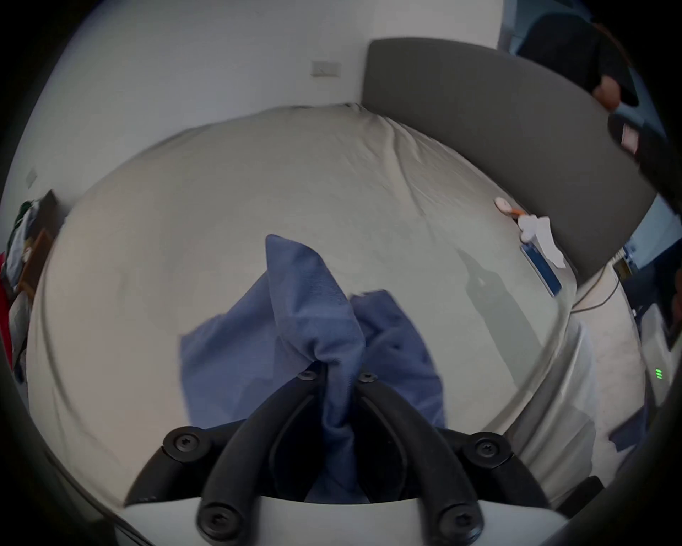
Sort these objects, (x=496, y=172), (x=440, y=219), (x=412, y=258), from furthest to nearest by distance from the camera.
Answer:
(x=496, y=172) → (x=440, y=219) → (x=412, y=258)

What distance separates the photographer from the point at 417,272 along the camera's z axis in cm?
28.8

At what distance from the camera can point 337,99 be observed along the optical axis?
97.7cm

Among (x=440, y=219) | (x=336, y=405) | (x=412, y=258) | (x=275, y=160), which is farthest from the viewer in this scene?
(x=275, y=160)

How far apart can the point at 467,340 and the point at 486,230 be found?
28.1 centimetres

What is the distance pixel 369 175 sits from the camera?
1.438ft

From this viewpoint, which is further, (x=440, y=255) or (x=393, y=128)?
(x=393, y=128)

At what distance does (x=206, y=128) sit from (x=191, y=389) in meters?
1.181

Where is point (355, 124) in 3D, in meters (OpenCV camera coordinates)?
(0.060, -0.631, 0.705)

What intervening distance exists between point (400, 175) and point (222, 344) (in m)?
0.504

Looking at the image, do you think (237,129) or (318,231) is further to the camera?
(237,129)

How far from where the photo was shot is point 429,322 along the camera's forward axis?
0.804 feet

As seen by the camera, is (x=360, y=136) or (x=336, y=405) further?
(x=360, y=136)

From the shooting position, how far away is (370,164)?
474 mm

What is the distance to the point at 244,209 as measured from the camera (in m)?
0.335

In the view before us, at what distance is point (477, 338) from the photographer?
0.235 m

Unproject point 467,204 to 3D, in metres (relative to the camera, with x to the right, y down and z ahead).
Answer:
(0.312, -0.171, 0.420)

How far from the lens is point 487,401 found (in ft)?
0.606

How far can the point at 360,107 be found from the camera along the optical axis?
97.3 cm

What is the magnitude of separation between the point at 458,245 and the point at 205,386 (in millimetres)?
438

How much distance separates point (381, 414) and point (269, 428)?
0.039m

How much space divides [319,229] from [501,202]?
51.7cm

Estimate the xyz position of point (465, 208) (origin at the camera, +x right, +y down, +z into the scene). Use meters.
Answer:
(0.293, -0.155, 0.406)
